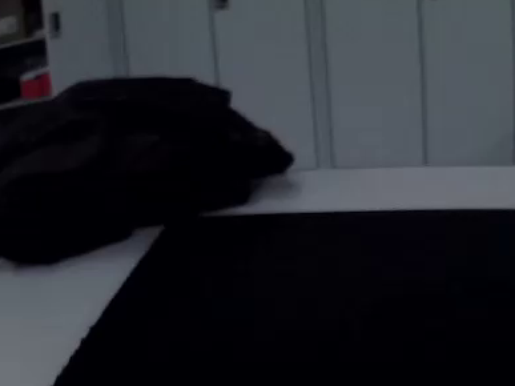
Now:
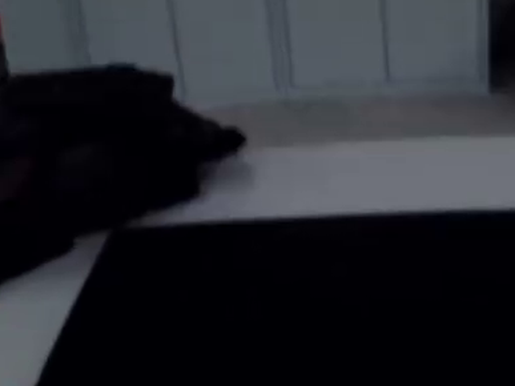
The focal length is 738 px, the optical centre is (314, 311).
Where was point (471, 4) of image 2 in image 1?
[507, 86]
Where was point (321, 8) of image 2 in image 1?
[362, 87]
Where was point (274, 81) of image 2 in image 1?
[316, 159]
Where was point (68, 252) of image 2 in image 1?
[126, 239]
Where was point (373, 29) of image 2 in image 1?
[412, 110]
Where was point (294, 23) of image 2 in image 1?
[336, 101]
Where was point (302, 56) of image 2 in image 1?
[343, 135]
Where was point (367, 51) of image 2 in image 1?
[407, 131]
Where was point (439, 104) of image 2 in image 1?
hidden
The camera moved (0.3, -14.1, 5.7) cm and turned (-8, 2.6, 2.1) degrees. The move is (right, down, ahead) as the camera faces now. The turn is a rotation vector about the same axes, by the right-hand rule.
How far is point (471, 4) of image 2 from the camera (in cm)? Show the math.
In image 1: (507, 86)
Lens distortion: too large to triangulate
Estimated depth ≈ 317.1 cm
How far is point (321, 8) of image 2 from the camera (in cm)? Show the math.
In image 1: (362, 87)
Lens distortion: too large to triangulate
Estimated depth ≈ 323.4 cm
